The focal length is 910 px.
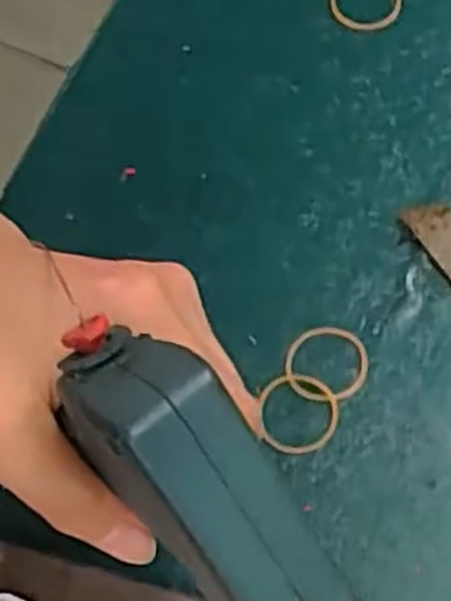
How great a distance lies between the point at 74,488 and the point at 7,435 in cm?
2.4

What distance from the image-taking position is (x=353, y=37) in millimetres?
411

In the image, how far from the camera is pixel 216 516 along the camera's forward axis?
0.672ft

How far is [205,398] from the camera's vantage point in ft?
0.67

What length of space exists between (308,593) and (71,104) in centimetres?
27.1

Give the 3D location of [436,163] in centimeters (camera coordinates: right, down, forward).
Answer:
(9.1, -5.9, 38.5)

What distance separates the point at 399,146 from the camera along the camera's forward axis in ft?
1.27

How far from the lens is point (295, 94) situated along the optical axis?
1.328ft

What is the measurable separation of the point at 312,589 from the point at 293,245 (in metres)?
0.19

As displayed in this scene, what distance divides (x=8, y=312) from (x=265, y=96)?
19.2 centimetres

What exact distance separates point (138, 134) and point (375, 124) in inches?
4.04

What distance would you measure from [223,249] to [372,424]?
0.10 m

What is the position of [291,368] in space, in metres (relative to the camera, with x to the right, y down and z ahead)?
(0.027, 0.027, 0.360)

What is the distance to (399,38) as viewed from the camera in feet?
1.32

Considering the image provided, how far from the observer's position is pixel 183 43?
1.390ft

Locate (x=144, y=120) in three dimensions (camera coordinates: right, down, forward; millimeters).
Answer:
(-34, -78, 409)

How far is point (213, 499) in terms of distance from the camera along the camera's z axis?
20.4 cm

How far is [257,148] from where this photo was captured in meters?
0.40
